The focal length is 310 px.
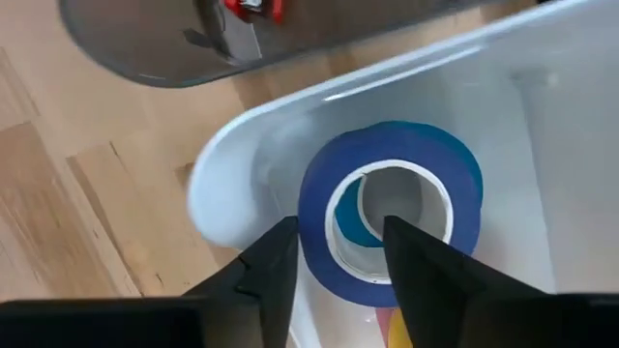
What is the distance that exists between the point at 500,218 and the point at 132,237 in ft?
0.602

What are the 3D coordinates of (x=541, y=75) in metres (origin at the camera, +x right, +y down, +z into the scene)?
(0.100, -0.043, 0.135)

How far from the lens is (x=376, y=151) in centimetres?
9.7

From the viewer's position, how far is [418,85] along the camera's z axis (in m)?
0.136

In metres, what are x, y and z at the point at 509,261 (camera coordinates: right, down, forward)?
(0.099, 0.044, 0.157)

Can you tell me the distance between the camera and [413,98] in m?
0.138

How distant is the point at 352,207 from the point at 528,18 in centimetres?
8.3

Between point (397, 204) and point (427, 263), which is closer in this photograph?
point (427, 263)

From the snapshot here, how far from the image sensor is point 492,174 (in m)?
0.146

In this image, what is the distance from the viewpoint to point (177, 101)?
0.467 feet

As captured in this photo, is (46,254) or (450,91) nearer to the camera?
(450,91)

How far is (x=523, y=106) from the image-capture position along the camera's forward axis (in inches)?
5.45

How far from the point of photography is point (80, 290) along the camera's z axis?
0.163 meters

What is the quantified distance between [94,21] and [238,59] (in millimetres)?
64

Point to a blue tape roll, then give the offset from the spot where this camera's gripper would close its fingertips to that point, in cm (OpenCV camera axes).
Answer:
[319,207], offset (-0.9, -0.8, -1.0)

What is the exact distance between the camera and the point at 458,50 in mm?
73

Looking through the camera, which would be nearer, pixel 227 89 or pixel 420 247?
pixel 420 247

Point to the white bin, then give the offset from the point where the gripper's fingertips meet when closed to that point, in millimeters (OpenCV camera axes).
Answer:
[221,184], offset (-35, -16, -28)

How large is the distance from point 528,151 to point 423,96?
5.7 cm
